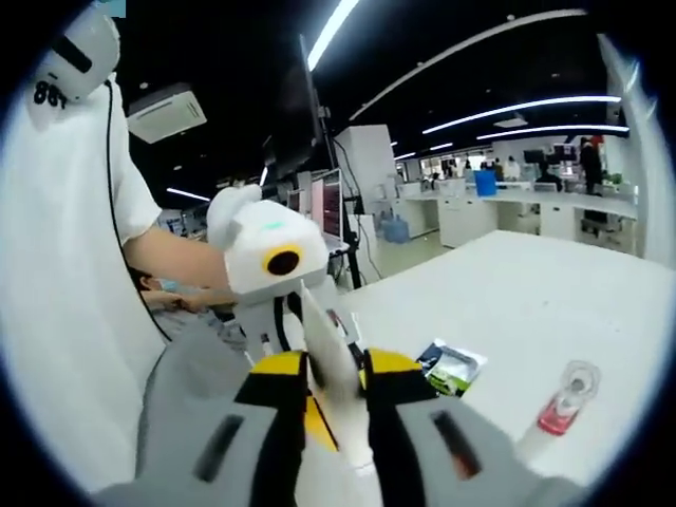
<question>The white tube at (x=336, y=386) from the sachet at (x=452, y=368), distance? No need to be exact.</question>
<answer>30 cm</answer>
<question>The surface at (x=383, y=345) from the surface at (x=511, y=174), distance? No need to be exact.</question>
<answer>492 cm</answer>
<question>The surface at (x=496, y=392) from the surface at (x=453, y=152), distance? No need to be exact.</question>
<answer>576 cm</answer>
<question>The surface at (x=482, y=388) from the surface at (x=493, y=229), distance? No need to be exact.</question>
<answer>275 cm</answer>
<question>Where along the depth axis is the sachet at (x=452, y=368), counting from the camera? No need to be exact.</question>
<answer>29 cm</answer>
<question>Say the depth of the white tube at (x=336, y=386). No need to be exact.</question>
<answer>10 cm</answer>
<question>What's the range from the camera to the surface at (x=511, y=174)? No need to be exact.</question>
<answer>330 cm</answer>
